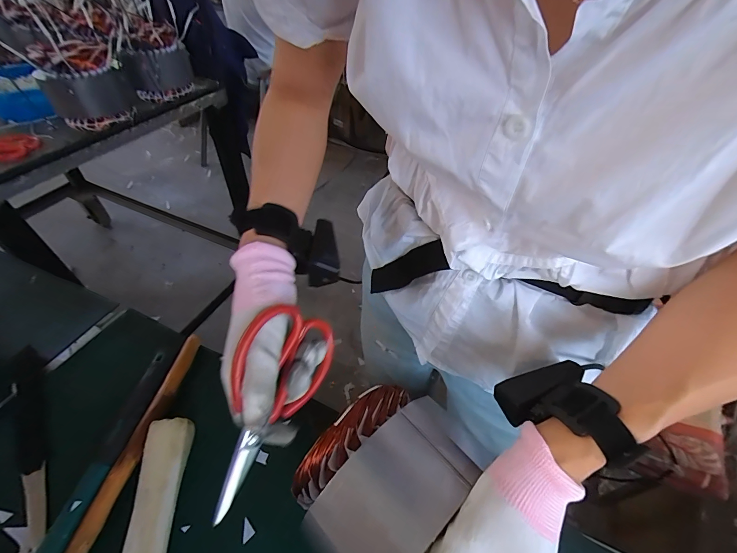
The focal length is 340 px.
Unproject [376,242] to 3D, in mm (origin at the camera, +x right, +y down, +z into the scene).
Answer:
(9, -40, 405)

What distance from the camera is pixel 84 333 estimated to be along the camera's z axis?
0.46 meters

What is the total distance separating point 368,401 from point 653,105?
0.26m

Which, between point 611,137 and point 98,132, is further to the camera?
point 98,132

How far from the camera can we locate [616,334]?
0.989 ft

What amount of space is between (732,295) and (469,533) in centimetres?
22.3

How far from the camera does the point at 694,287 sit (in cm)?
24.2

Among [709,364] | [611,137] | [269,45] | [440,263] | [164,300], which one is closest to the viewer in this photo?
[611,137]

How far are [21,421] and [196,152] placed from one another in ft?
7.01

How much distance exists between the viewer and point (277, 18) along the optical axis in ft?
0.90

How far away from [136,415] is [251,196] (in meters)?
0.28

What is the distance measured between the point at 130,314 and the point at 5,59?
0.77 m

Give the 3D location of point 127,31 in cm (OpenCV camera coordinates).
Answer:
(-51.3, -52.1, 73.2)

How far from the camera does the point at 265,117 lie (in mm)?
349

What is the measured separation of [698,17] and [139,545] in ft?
1.59

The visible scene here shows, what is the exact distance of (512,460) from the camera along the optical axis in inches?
8.99

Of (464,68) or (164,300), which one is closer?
(464,68)

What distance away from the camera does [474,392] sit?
1.346 ft

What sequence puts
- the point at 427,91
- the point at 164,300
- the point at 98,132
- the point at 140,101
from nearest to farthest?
the point at 427,91, the point at 98,132, the point at 140,101, the point at 164,300

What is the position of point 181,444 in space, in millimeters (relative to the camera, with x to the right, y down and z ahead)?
(-192, 172, 352)

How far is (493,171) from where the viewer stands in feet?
0.65

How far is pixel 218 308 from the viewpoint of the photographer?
1.13 m

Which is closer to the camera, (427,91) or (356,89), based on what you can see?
(427,91)
